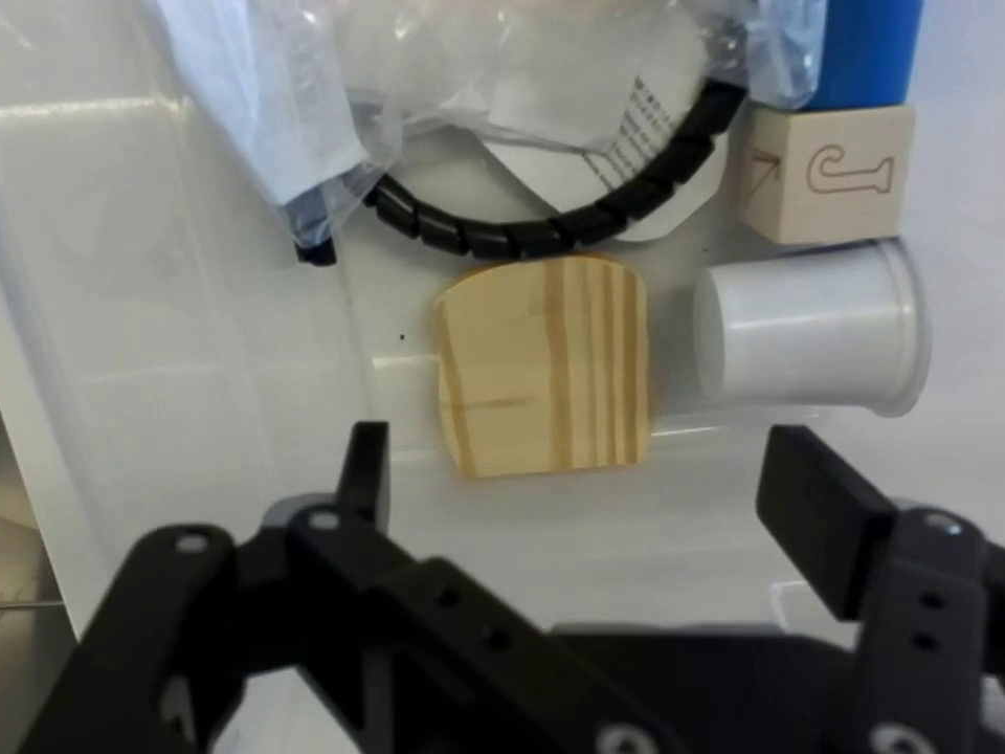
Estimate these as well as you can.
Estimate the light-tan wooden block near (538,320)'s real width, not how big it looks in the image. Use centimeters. 6.5 centimeters
